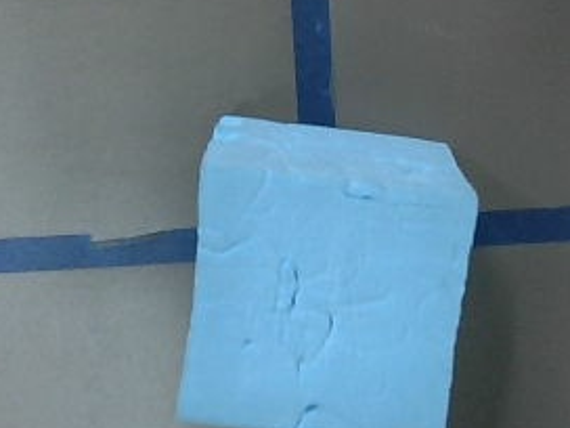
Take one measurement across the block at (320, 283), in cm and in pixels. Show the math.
Real size: about 5.6 cm
Edge pixels: (197, 268), (459, 301)
Size in the image = sqrt((459 - 197)^2 + (301 - 268)^2) = 264 px
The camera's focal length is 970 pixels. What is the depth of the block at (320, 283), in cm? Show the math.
Depth = focal length * real size / size in the image = 970 * 5.6 / 264 = 20.6 cm
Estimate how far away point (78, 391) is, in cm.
27.6
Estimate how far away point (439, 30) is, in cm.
25.2
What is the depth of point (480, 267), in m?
0.266
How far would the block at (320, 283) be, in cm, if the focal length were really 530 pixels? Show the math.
Depth = focal length * real size / size in the image = 530 * 5.6 / 264 = 11.2 cm
